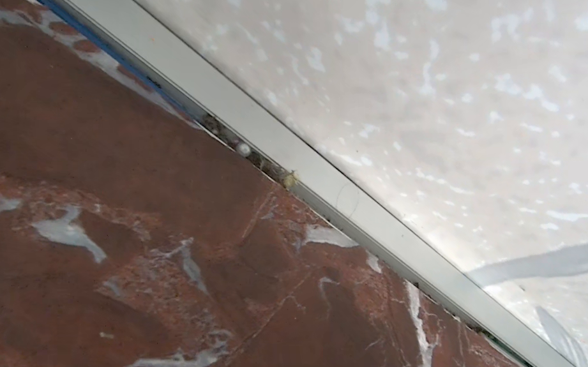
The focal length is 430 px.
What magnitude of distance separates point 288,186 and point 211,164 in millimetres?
40

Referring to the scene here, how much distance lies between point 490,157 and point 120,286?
164 millimetres

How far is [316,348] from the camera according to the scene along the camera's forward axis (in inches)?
7.60

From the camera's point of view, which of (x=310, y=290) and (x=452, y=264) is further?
(x=452, y=264)

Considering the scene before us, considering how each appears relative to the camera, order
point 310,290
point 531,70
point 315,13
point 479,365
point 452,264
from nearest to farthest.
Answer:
point 531,70 → point 315,13 → point 310,290 → point 479,365 → point 452,264

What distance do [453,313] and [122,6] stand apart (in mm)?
237

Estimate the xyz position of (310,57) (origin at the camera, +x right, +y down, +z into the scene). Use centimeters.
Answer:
(0.9, -5.2, 19.7)

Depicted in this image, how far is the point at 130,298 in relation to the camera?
0.166 meters

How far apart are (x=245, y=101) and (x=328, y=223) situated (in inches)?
2.85

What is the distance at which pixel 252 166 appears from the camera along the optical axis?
20.3cm

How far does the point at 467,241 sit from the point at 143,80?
19.0cm

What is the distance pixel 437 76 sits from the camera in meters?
0.174

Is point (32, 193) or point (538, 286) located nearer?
point (32, 193)

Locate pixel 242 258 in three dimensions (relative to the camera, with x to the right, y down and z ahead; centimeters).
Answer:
(-2.1, 3.1, 18.9)

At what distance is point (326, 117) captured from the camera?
223 mm

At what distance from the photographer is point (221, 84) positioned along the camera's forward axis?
0.734 ft

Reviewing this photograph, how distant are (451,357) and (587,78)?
15.1 centimetres

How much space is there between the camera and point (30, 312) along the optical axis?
0.499 feet

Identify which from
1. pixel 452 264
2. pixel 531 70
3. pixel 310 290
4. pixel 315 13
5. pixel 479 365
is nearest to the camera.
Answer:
pixel 531 70

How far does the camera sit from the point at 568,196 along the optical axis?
188 mm

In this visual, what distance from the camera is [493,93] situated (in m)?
0.167

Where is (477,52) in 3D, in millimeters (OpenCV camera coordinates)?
(69, -45, 157)

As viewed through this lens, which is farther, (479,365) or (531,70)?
(479,365)
